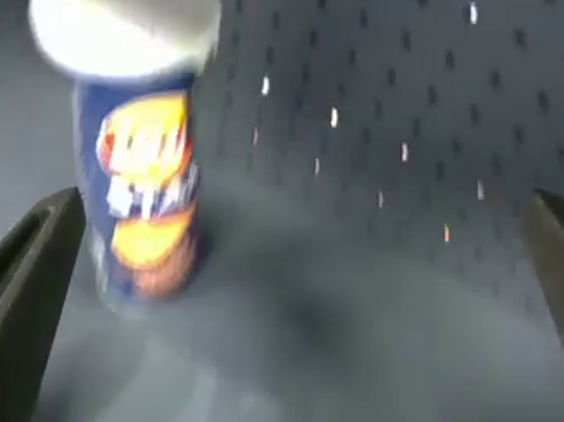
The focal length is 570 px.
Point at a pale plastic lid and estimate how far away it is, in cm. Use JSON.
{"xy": [125, 0], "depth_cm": 22.1}
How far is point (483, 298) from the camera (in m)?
0.403
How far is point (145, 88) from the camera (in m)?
0.211
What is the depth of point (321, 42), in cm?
32.7
